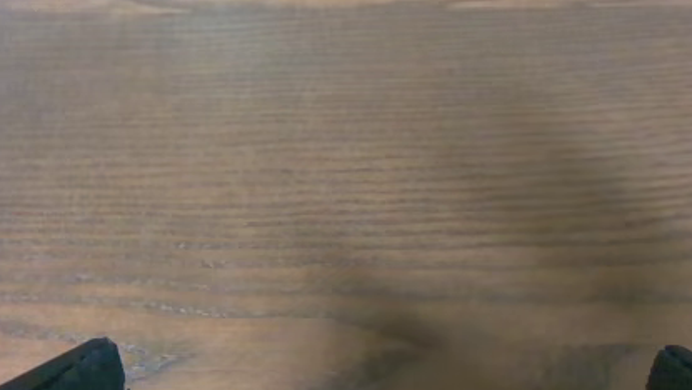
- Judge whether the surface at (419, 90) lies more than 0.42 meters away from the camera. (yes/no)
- No
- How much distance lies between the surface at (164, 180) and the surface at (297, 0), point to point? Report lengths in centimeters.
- Best guess: 12.2 centimeters.
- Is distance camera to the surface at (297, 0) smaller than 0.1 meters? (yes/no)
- No
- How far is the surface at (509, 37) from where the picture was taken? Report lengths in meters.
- Approximately 0.266 meters.
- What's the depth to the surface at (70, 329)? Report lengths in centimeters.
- It's about 20.2 centimeters away.
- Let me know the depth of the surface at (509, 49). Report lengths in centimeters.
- That's 26.2 centimeters.
